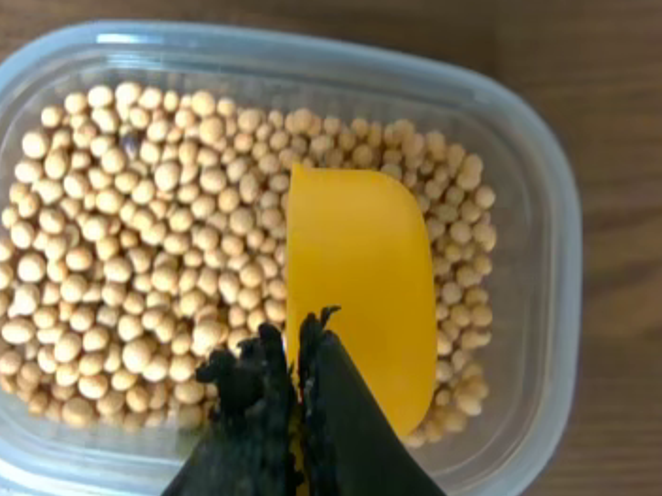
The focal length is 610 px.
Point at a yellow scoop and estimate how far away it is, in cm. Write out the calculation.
Location: (359, 259)
Endpoints: (287, 301), (434, 301)
Apparent size = 434 - 287 = 147 px
Actual size ≈ 3.0 cm
Distance from the camera = focal length × actual size / apparent size = 610 × 3.0 / 147 = 12.4 cm
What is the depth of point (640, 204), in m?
0.239
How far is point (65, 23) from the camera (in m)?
0.227
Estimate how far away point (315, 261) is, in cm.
11.9
